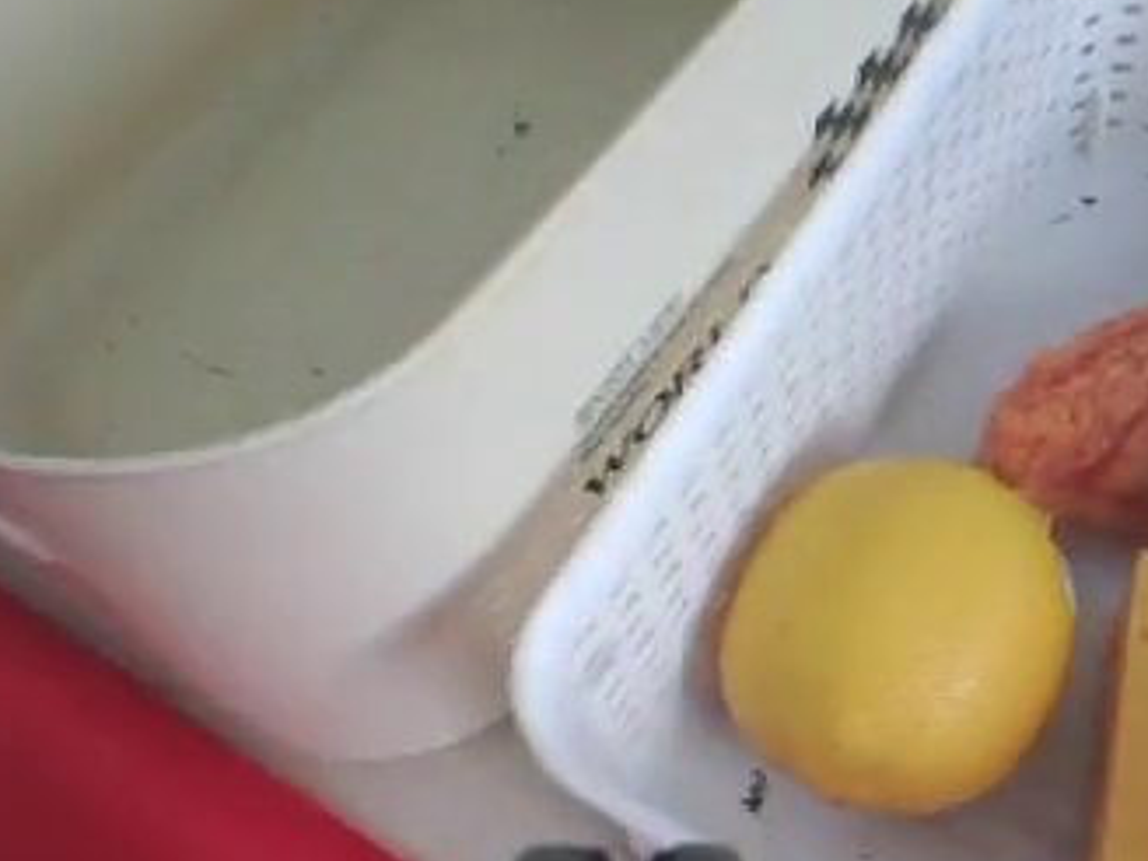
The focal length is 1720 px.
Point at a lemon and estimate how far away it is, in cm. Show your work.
Position in the image: (901, 614)
Edge pixels: (823, 791), (982, 472)
Size in pixels = sqrt((982 - 823)^2 + (791 - 472)^2) = 356 px
Real size ≈ 6.0 cm
Distance = focal length * real size / size in pixels = 1720 * 6.0 / 356 = 29.0 cm
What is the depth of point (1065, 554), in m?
0.331
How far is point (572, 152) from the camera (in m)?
0.391
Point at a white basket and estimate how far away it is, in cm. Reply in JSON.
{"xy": [1142, 113], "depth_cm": 37.1}
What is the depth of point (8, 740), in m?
0.329
